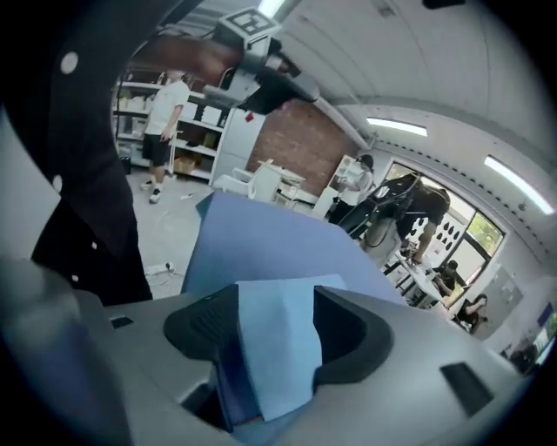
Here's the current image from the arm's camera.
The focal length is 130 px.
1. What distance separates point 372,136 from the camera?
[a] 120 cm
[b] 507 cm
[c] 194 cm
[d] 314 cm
[d] 314 cm
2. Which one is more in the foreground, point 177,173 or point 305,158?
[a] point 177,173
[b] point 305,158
[a] point 177,173
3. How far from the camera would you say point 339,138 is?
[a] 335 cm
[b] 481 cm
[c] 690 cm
[a] 335 cm
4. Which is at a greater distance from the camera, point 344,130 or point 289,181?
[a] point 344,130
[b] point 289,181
[a] point 344,130
